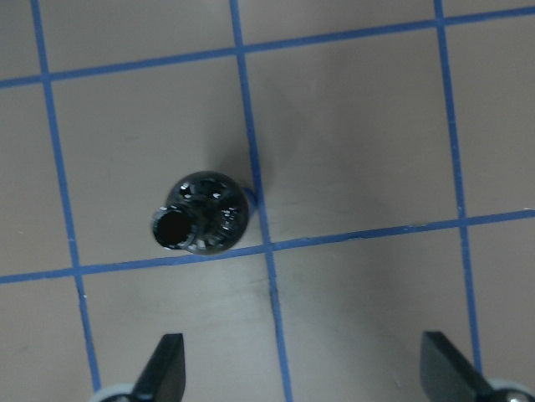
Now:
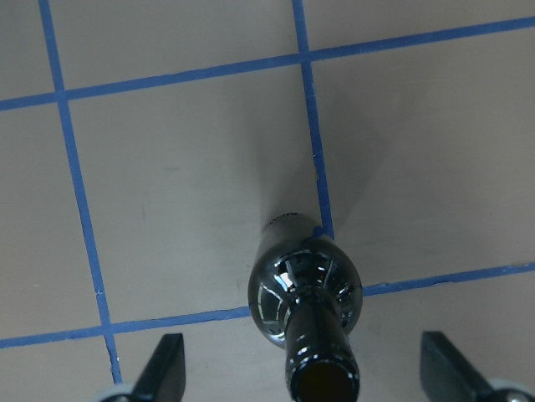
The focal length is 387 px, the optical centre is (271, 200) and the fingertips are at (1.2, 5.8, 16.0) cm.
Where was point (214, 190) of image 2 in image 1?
[166, 156]
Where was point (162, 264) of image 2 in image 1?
[123, 216]
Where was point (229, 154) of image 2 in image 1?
[178, 127]
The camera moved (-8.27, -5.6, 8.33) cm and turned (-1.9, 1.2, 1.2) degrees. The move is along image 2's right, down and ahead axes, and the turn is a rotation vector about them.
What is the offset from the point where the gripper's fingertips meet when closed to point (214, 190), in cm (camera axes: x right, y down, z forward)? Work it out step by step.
Same point in image 1: (166, 156)
Lens distortion: small
Without the rotation = (166, 156) rotated by (1.9, -1.2, -1.2) degrees = (156, 145)
Parallax in x = 156 - 214 = -58 px
Pixels from centre = 156 - 271 = -115 px
Depth = (focal length · move right - pixels from centre · move ahead) / parallax = (387 · (-8.27) - (-115) · 8.33) / (-58) = (-3200.49 - (-957.95)) / (-58) = -2242.54 / (-58) = 38.7 cm
Right of the camera = (x - centre x) · depth / focal length = (214 - 271) · 38.7 / 387 = -5.7 cm
Down from the camera = (y - centre y) · depth / focal length = (190 - 200) · 38.7 / 387 = -1.0 cm
Offset = (right, down, depth) - fingertips = (-5.7, -1.0, 38.7) - (1.2, 5.8, 16.0) = (-6.9, -6.8, 22.7) cm
Between the fingers? no
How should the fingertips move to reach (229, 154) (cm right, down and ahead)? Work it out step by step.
Same point in image 1: (178, 127)
Lens distortion: small
Without the rotation = (178, 127) rotated by (1.9, -1.2, -1.2) degrees = (167, 115)
Parallax in x = 167 - 229 = -62 px
Pixels from centre = 167 - 271 = -104 px
Depth = (focal length · move right - pixels from centre · move ahead) / parallax = (387 · (-8.27) - (-104) · 8.33) / (-62) = (-3200.49 - (-866.32)) / (-62) = -2334.17 / (-62) = 37.6 cm
Right of the camera = (x - centre x) · depth / focal length = (229 - 271) · 37.6 / 387 = -4.1 cm
Down from the camera = (y - centre y) · depth / focal length = (154 - 200) · 37.6 / 387 = -4.5 cm
Offset = (right, down, depth) - fingertips = (-4.1, -4.5, 37.6) - (1.2, 5.8, 16.0) = (-5.3, -10.3, 21.6) cm
Between the fingers? no
